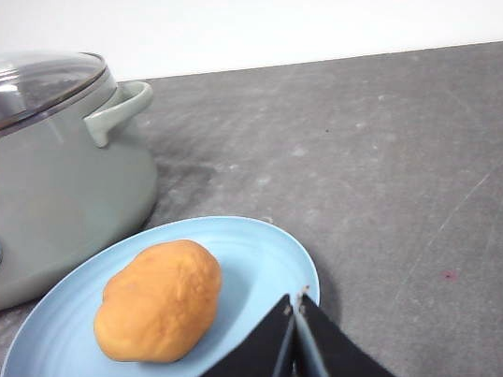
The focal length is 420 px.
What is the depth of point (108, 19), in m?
0.78
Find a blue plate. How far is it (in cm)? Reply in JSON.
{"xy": [54, 357], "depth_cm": 27.9}
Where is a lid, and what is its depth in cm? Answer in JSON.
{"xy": [29, 83], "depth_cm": 41.6}
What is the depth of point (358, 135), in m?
0.48
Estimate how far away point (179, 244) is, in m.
0.28
